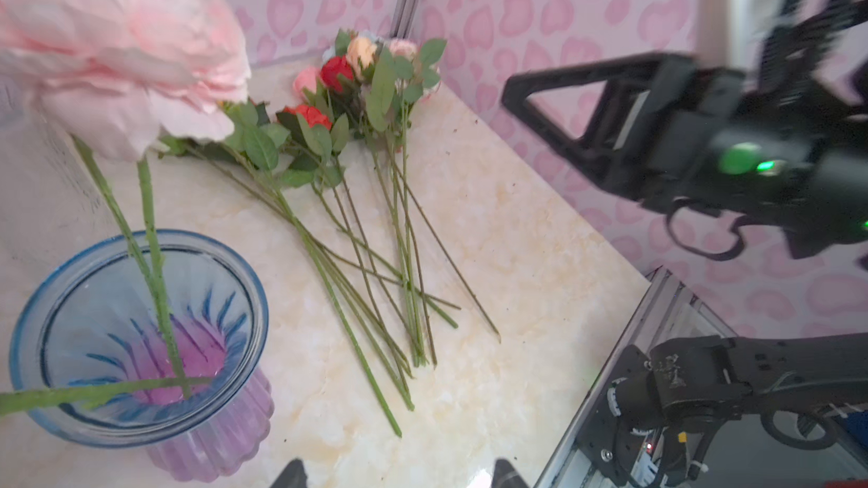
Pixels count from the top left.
If a flash went off at the camera, which object would its light reach last, the vase at (x=85, y=334) or the pale pink flower at (x=120, y=40)?
Answer: the vase
If the thin green flower stem at (x=162, y=305) gets towed away from the middle of the image, which side goes last, right or left?
Answer: right
If a crop mistakenly cut the thin green flower stem at (x=162, y=305) out of the photo, which half was kept, left or right?
Answer: right
